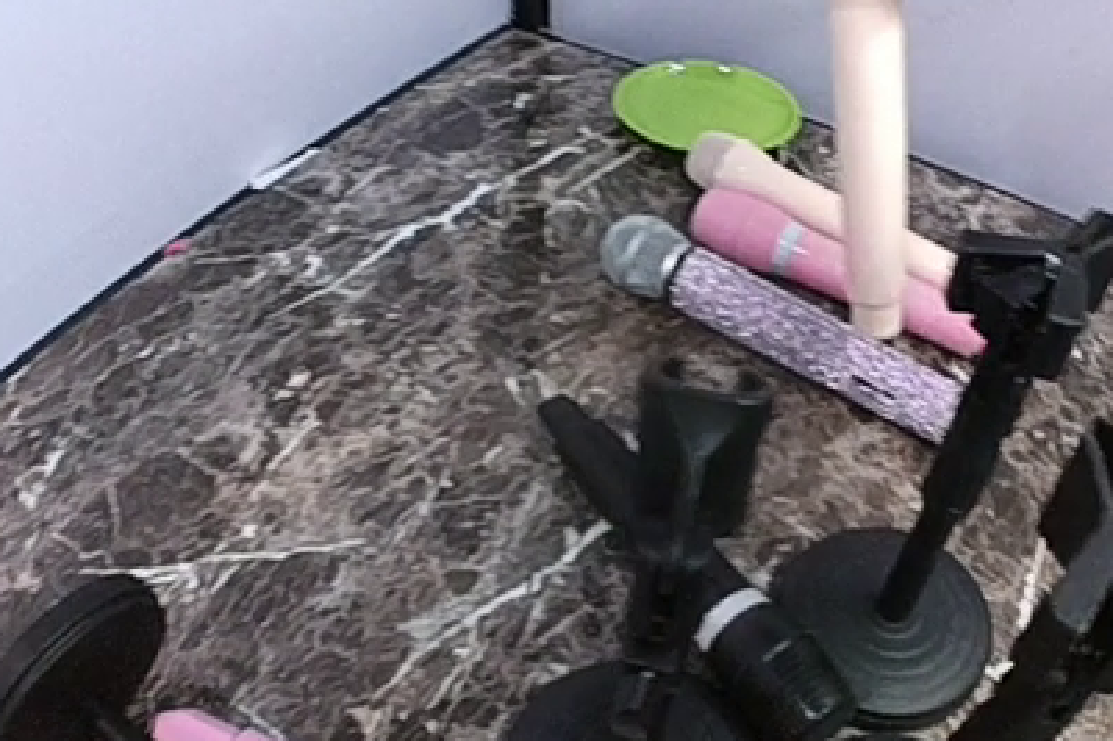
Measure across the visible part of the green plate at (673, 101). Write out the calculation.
True size: about 15.1 cm
Edges: (614, 106), (797, 106)
Apparent size = 797 - 614 = 183 px
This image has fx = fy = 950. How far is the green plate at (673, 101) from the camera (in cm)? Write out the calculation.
Depth = focal length * true size / apparent size = 950 * 15.1 / 183 = 78.4 cm
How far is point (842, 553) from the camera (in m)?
0.453
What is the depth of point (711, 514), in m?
0.263
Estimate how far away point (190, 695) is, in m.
0.389
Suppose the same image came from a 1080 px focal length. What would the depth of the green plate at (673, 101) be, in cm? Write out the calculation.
Depth = focal length * true size / apparent size = 1080 * 15.1 / 183 = 89.1 cm
